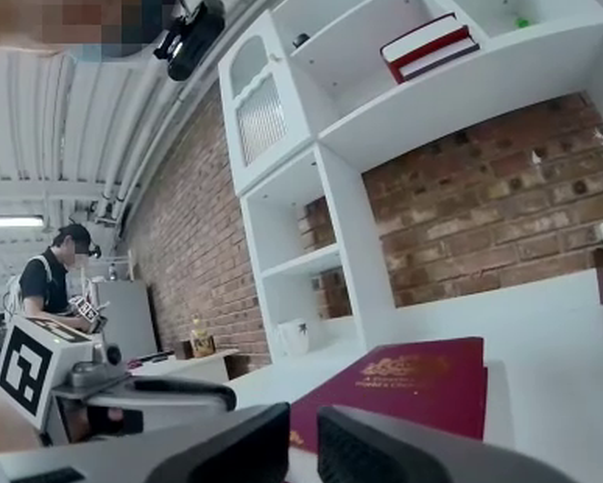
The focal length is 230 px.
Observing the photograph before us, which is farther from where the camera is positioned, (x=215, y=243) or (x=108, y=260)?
(x=108, y=260)

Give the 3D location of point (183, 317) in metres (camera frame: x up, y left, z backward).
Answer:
(-0.566, 0.943, -1.680)

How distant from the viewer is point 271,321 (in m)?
0.61

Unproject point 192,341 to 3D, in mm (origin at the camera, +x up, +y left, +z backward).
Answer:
(-508, 581, -1094)

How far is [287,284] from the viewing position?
702 mm

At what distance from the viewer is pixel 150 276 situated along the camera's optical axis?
222.5 cm

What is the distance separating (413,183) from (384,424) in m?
0.73

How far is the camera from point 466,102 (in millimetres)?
452

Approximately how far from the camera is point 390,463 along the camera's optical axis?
0.05 meters

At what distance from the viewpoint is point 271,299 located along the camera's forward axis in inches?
25.00

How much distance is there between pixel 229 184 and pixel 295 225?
66.4 centimetres

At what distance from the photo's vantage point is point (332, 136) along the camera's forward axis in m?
0.54

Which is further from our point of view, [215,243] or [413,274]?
[215,243]

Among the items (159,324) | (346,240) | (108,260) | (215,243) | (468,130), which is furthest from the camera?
(108,260)

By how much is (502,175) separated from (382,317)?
50.4 centimetres

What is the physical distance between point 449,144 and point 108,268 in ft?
10.91

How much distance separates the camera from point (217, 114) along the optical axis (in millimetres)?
1473

